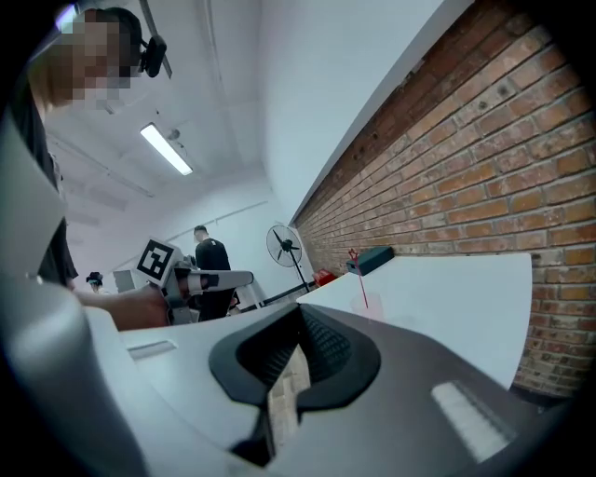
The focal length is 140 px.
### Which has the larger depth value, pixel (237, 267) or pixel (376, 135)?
pixel (237, 267)

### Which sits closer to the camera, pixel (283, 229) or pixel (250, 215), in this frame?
pixel (283, 229)

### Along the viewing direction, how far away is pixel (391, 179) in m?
0.58 m

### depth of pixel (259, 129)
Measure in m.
2.03 m

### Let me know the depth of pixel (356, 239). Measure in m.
1.06 m

